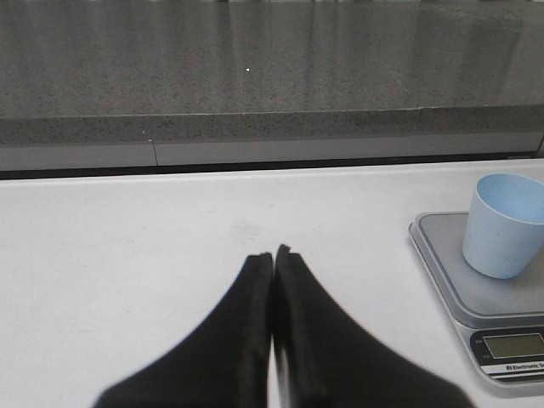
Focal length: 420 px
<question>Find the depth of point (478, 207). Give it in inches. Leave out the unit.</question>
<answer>15.2</answer>
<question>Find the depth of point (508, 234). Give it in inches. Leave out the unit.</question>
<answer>14.5</answer>
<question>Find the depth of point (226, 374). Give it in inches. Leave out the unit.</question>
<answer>2.5</answer>
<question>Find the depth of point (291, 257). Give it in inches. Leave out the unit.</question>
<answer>4.6</answer>
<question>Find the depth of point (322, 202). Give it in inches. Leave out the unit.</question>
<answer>22.0</answer>
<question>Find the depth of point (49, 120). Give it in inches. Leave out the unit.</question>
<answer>21.2</answer>
